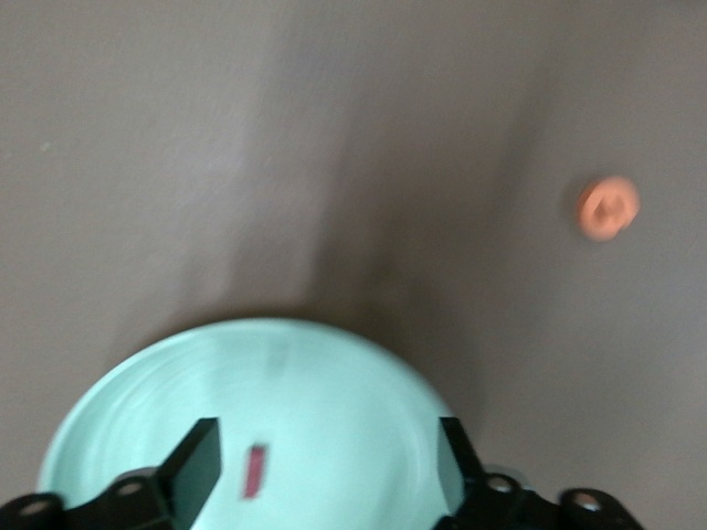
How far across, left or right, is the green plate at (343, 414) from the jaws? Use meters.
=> right: 0.003 m
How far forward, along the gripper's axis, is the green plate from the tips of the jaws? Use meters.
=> 0.046 m
